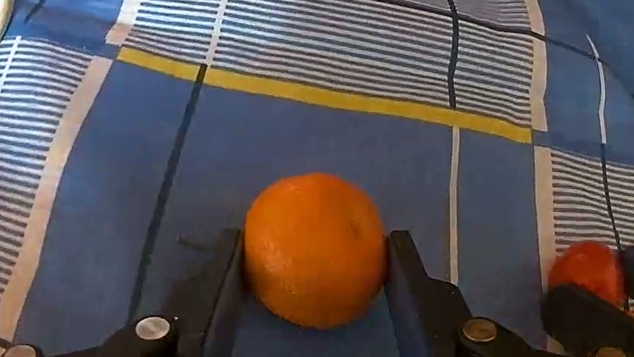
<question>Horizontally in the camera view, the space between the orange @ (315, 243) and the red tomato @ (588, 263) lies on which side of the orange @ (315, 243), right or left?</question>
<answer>right</answer>
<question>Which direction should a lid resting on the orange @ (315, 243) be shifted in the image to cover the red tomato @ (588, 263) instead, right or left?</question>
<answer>right</answer>
